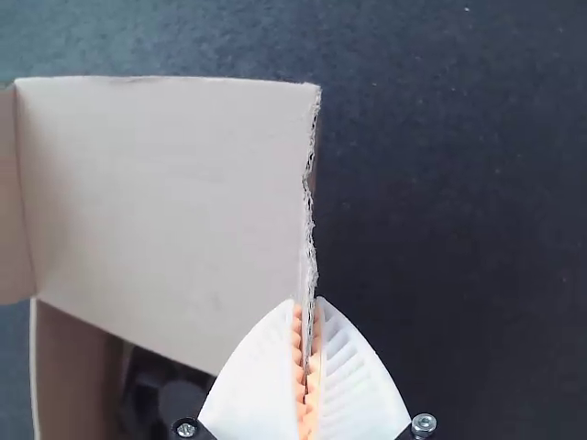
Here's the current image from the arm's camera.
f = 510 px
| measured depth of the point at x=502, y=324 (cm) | 25 |
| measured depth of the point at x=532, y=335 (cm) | 25 |
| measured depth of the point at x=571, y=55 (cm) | 24 |
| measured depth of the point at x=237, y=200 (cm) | 18 |
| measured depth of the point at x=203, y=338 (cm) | 20 |
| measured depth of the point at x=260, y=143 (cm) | 17 |
